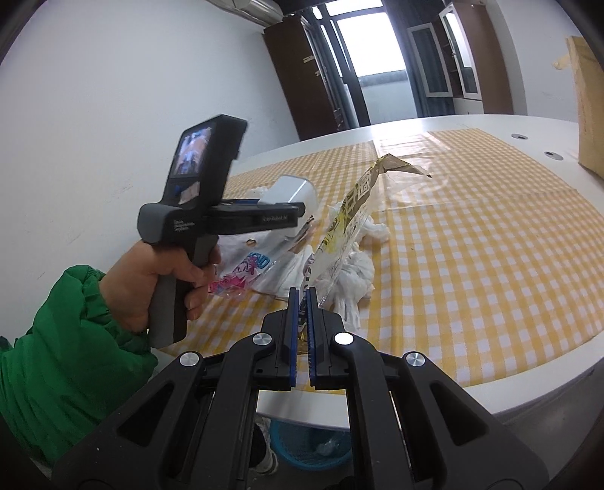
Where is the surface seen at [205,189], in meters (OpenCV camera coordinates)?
(-0.074, -0.039, 0.167)

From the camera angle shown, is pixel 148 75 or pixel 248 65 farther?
pixel 248 65

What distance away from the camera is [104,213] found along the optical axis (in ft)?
1.997

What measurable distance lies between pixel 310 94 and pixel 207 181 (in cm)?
239.4

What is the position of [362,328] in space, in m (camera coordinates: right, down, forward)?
(0.053, 0.077, 0.186)

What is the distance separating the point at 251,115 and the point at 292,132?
0.769 metres

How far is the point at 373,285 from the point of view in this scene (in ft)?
0.724

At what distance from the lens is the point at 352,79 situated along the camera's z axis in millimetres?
2666

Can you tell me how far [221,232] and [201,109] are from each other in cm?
127.2

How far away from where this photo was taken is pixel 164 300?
0.172 meters

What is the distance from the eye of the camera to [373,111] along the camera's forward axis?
119.52 inches

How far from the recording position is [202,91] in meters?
1.079

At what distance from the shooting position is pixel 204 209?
0.557 feet

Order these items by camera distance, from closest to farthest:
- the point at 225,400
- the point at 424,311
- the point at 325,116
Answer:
the point at 225,400
the point at 424,311
the point at 325,116

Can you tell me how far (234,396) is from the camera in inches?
2.04

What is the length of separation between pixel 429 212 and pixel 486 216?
8.6 centimetres

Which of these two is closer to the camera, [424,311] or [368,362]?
[368,362]

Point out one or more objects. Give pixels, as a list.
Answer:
- gold snack wrapper [353, 215]
